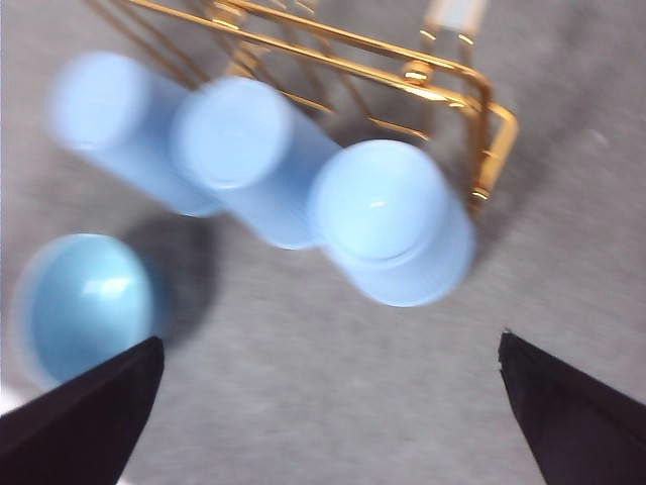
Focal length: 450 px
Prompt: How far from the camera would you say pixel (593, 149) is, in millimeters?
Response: Its depth is about 297 millimeters.

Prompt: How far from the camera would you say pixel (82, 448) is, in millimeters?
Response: Its depth is about 90 millimeters.

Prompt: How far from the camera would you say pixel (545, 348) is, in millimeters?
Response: Its depth is about 293 millimeters.

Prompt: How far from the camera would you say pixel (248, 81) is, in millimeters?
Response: Its depth is about 218 millimeters.

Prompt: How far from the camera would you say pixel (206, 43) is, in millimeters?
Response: Its depth is about 410 millimeters.

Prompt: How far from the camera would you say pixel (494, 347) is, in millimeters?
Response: Its depth is about 303 millimeters.

